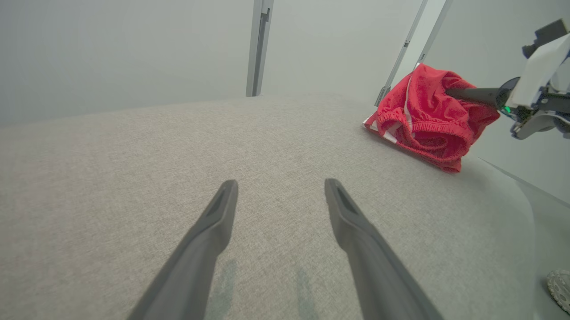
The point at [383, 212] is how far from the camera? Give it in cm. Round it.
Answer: Estimated at 21 centimeters.
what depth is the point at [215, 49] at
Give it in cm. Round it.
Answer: 58 centimeters or so.
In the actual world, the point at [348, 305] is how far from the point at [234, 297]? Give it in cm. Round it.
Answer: About 7 centimeters apart.
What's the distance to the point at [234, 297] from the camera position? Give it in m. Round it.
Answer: It's roughly 0.12 meters from the lens.
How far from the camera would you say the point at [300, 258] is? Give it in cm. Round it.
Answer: Estimated at 15 centimeters.
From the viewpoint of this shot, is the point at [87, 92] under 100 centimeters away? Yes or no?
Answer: Yes.
